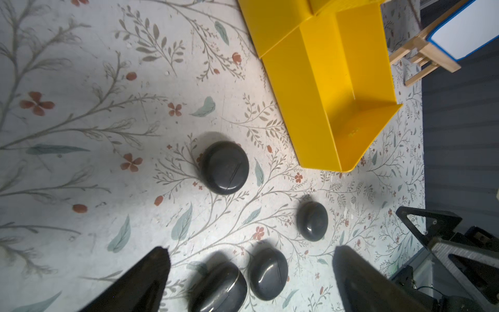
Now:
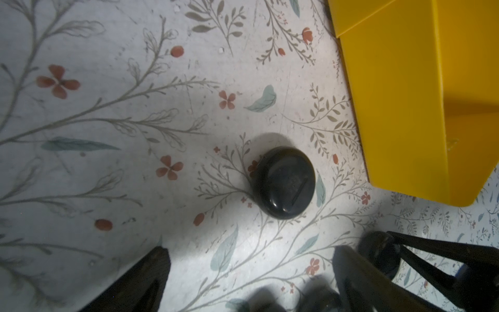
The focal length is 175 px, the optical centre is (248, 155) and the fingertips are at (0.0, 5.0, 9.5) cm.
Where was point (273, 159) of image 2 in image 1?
[213, 150]
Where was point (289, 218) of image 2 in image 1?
[231, 194]
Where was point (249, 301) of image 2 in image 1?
[207, 263]
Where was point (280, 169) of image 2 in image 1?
[219, 157]
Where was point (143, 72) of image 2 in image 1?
[105, 93]
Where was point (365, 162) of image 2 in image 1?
[294, 150]
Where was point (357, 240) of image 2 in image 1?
[295, 211]
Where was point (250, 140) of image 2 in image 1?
[196, 138]
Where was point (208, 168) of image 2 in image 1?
[163, 161]
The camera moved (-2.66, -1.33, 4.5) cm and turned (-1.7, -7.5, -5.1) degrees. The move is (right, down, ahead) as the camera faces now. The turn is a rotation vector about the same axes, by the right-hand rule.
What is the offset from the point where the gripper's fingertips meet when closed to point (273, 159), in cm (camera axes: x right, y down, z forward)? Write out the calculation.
Same point in image 1: (213, 150)
Lens distortion: small
With the camera's turn undone = (213, 150) rotated by (1.7, 7.5, 5.1) degrees = (237, 143)
Parallax in x = 237 - 273 = -36 px
Pixels from centre = 237 - 248 = -11 px
Depth = (focal length * move right - pixels from centre * move ahead) / parallax = (175 * (-2.66) - (-11) * 4.5) / (-36) = (-465.5 - (-49.5)) / (-36) = -416 / (-36) = 11.6 cm
Right of the camera = (x - centre x) * depth / focal length = (273 - 248) * 11.6 / 175 = 1.7 cm
Down from the camera = (y - centre y) * depth / focal length = (159 - 155) * 11.6 / 175 = 0.3 cm
Offset = (right, down, depth) - fingertips = (1.7, 0.3, 11.6) - (0.0, 5.0, 9.5) = (1.7, -4.7, 2.1) cm
Would closing now pinch that exact spot? no
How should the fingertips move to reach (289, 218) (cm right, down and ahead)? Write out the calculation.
Same point in image 1: (231, 194)
Lens distortion: small
With the camera's turn undone = (231, 194) rotated by (1.7, 7.5, 5.1) degrees = (251, 188)
Parallax in x = 251 - 289 = -38 px
Pixels from centre = 251 - 248 = 3 px
Depth = (focal length * move right - pixels from centre * move ahead) / parallax = (175 * (-2.66) - 3 * 4.5) / (-38) = (-465.5 - 13.5) / (-38) = -479 / (-38) = 12.6 cm
Right of the camera: about 2.9 cm
Down from the camera: about 4.2 cm
Offset = (right, down, depth) - fingertips = (2.9, 4.2, 12.6) - (0.0, 5.0, 9.5) = (2.9, -0.8, 3.1) cm
Would closing now pinch that exact spot? no
